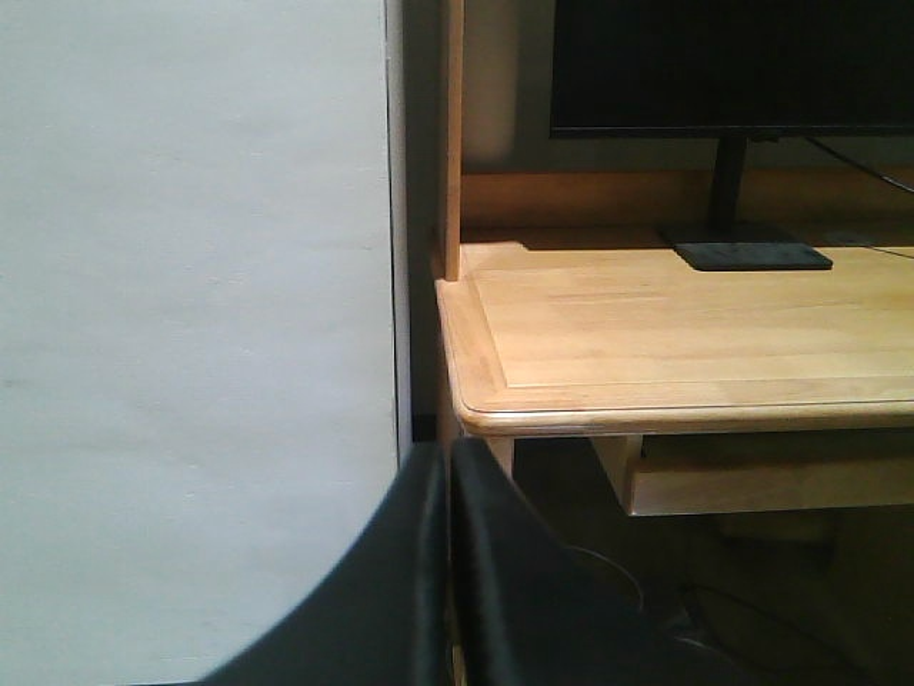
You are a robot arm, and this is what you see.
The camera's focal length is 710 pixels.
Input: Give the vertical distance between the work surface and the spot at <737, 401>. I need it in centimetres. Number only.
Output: 0.0
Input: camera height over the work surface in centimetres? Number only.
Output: 30.1
